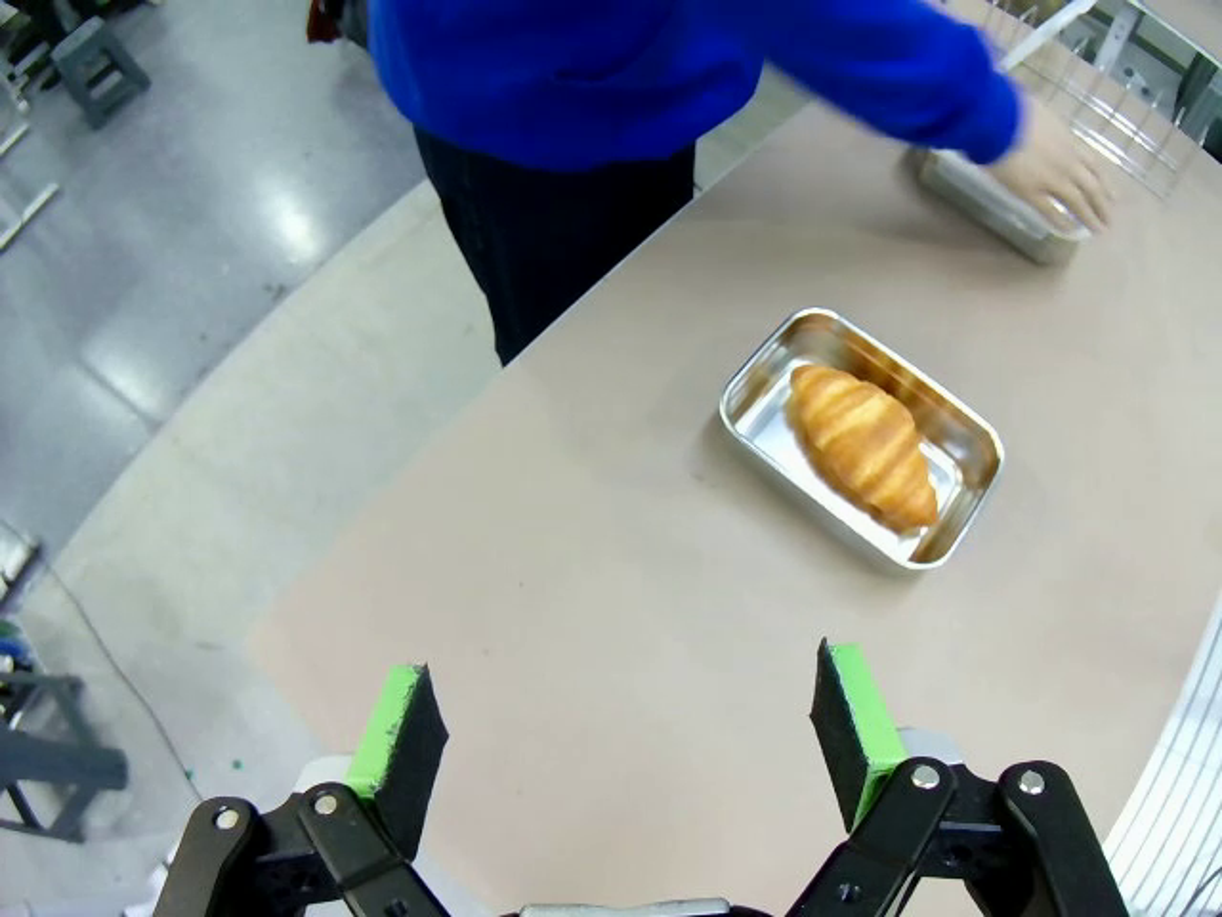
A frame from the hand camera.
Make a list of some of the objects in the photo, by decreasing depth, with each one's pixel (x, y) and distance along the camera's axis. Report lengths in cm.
- gray stool: [94, 67]; 216.9 cm
- metal wire rack: [1140, 134]; 64.4 cm
- silver metal tray: [965, 455]; 46.9 cm
- croissant: [862, 440]; 45.3 cm

